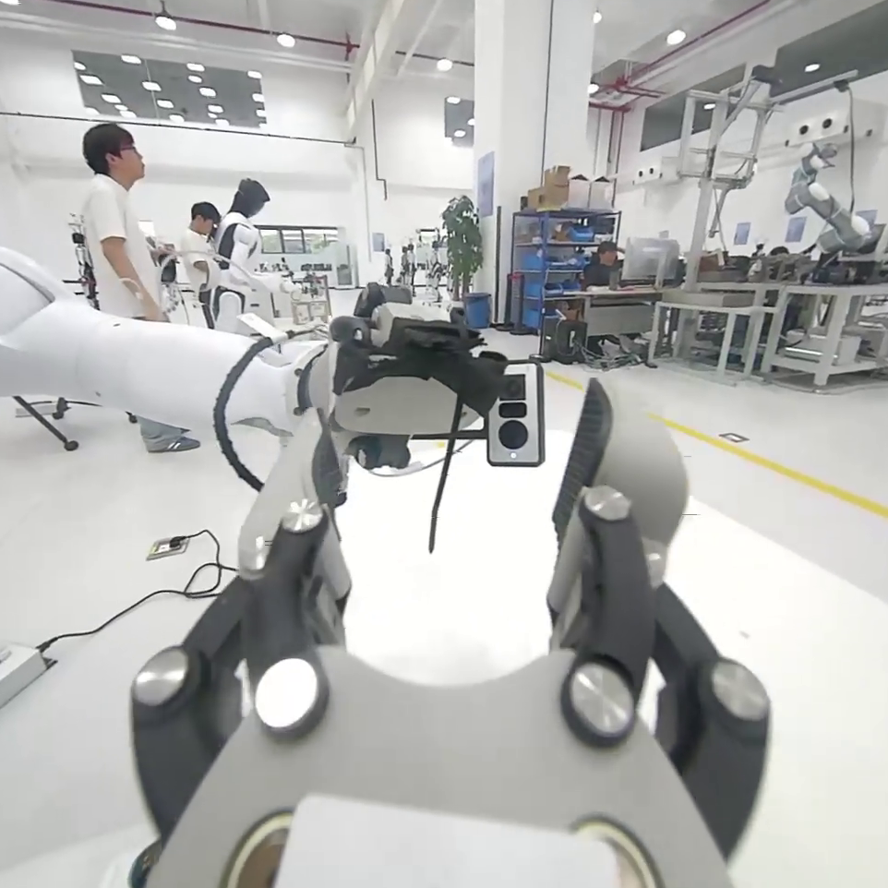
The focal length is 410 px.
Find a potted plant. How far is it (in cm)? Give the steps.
Location: (463, 238)
Opposite edges: (458, 196), (469, 290)
Span in pixels = sqrt((469 - 458)^2 + (290 - 196)^2) = 95 px
Real span: about 122.1 cm
Distance = focal length * real span / span in pixels = 410 * 122.1 / 95 = 527.0 cm
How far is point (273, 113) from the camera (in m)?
6.136
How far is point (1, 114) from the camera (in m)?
5.162
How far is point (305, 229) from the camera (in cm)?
622.4
